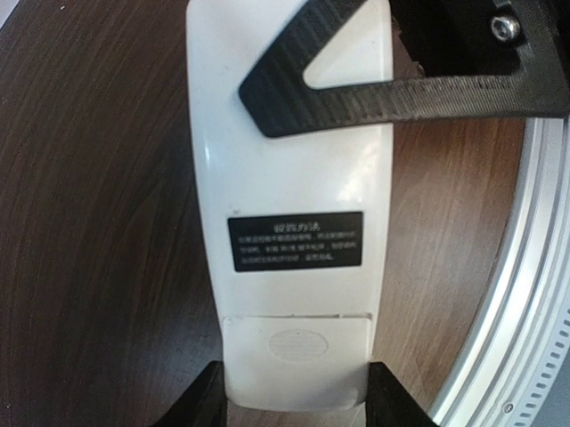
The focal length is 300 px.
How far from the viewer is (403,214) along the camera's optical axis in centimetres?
20.6

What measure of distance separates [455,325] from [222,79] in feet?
0.746

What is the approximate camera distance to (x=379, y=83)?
0.058m

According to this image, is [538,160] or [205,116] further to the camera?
[538,160]

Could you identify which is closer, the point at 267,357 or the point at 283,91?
the point at 283,91

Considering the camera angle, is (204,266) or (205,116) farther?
(204,266)

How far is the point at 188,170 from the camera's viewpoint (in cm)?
21.4

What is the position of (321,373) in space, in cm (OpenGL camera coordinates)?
(0.9, -4.8, -8.7)

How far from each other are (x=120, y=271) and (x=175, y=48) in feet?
0.646

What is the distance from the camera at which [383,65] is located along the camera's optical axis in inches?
2.43

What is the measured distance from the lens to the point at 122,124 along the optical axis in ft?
0.717

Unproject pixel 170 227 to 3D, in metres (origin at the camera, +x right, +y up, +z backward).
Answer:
(-0.091, -0.004, -0.212)

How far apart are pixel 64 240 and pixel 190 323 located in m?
0.141

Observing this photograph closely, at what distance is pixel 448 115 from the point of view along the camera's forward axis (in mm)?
58

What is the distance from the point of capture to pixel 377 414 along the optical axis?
0.077m

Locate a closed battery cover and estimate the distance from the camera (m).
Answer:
[298, 342], 0.087 m

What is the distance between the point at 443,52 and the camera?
0.079 metres

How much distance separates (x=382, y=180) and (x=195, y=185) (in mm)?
169
